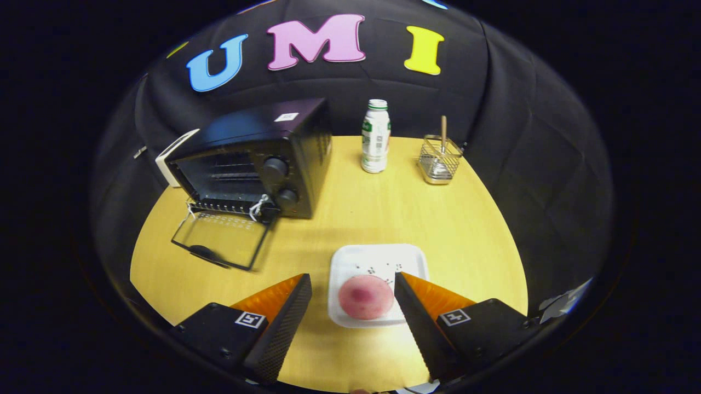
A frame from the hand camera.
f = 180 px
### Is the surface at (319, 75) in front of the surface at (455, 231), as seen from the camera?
no

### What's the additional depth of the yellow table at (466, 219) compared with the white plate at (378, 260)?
64 mm

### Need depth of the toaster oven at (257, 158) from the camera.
210 mm

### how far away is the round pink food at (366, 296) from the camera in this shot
231 mm

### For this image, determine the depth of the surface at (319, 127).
304 mm

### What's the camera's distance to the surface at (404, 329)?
192 mm

